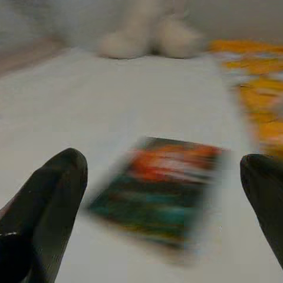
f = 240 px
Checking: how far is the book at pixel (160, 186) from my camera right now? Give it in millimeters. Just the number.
304
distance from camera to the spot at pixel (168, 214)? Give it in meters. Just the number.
0.264
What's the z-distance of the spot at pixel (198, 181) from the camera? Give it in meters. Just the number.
0.307
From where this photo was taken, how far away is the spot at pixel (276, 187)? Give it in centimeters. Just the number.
7.6
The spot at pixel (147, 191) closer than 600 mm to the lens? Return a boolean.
True
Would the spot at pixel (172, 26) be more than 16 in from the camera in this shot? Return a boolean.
True
